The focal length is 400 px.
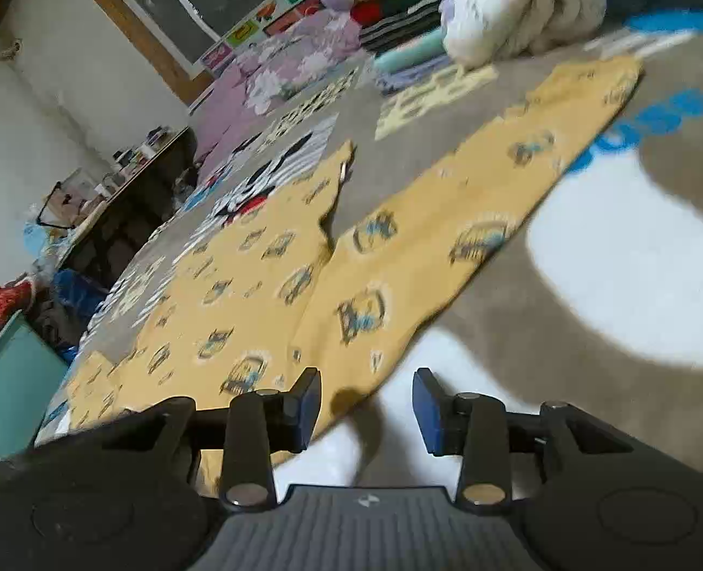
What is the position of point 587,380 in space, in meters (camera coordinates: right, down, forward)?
(0.076, 0.031, 0.112)

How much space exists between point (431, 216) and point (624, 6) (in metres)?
0.319

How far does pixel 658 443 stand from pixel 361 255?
181mm

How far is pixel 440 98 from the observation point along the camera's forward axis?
36.2cm

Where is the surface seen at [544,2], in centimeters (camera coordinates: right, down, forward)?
(15.8, -23.7, 24.6)

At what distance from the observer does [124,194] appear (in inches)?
56.59

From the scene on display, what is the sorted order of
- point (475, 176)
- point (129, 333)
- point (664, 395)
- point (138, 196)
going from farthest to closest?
1. point (138, 196)
2. point (129, 333)
3. point (475, 176)
4. point (664, 395)

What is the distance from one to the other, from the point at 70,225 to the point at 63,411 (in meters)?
1.577

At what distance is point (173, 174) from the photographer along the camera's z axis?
79.57 inches

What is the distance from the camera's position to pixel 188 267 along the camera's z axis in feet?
1.557

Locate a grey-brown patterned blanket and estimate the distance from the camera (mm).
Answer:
[696,188], 116 mm

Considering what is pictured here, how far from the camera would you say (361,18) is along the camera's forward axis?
430mm

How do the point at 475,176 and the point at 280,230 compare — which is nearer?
the point at 475,176

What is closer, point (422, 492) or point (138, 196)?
point (422, 492)

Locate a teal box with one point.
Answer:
(2, 394)

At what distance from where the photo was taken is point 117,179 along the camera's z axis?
1.850 metres

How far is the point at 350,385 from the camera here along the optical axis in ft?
0.573

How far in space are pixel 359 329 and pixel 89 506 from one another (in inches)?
6.09

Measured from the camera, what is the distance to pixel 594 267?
0.440 feet
